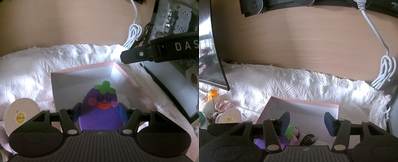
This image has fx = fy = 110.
In the comparison between the spot at x=224, y=87 and the spot at x=331, y=104, the closer to the camera is the spot at x=331, y=104.
The box at x=305, y=102 has a depth from the camera of 29.9 centimeters.
The box at x=305, y=102 and the spot at x=328, y=30 sit about 21.2 centimeters from each other.
Between the spot at x=341, y=19 and the spot at x=268, y=102, the object deeper in the scene is the spot at x=268, y=102.
Measured from the camera, the spot at x=328, y=30 is 28.2 centimeters away.
The distance between the camera and the spot at x=272, y=13 comes out to 29.9 centimeters.
